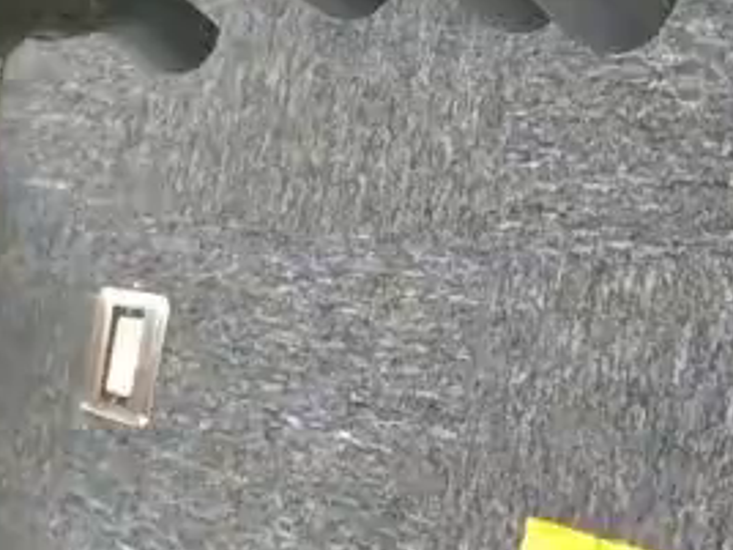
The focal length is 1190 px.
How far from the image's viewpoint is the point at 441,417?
0.763m

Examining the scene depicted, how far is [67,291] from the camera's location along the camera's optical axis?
112.6 centimetres

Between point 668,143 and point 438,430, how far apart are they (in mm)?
230

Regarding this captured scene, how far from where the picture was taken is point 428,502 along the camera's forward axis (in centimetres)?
75.8

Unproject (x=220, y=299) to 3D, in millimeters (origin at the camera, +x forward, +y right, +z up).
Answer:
(953, -117, -21)

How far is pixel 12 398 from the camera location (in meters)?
1.167

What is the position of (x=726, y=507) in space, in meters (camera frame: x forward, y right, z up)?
(0.612, 0.186, -0.121)

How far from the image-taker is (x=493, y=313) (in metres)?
0.748

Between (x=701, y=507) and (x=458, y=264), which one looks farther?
(x=458, y=264)

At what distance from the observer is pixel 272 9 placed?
96.7cm

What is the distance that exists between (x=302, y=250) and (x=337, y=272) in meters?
0.044

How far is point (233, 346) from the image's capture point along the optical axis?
0.932m

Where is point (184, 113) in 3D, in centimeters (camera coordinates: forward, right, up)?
(103.3, -15.7, 13.8)

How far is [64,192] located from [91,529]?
0.330 m

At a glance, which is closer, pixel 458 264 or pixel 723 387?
pixel 723 387

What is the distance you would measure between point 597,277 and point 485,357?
3.65 inches

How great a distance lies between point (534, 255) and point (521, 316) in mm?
38

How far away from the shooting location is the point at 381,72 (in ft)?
2.831

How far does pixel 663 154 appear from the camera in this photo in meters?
0.680

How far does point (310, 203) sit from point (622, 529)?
0.360 meters
